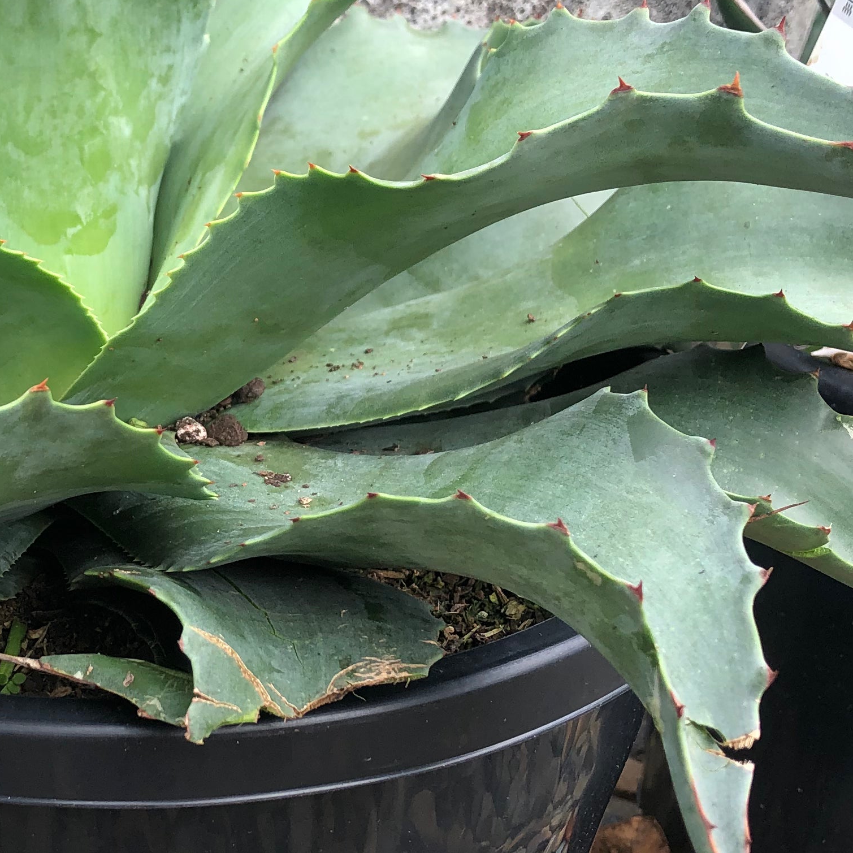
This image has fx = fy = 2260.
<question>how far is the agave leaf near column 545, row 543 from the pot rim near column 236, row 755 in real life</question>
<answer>Roughly 113 millimetres.</answer>
